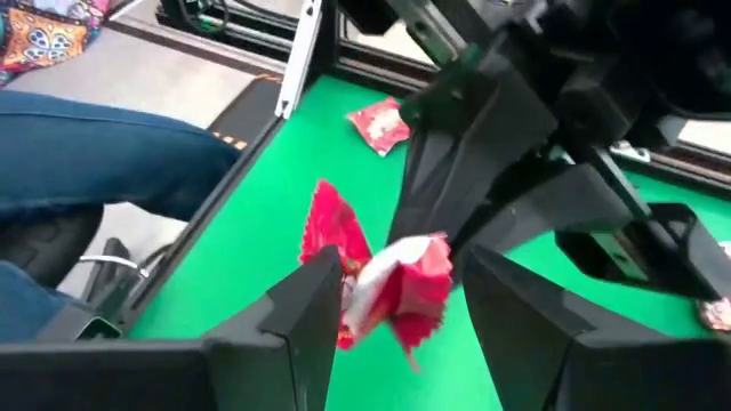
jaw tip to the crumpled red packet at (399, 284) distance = 7 mm
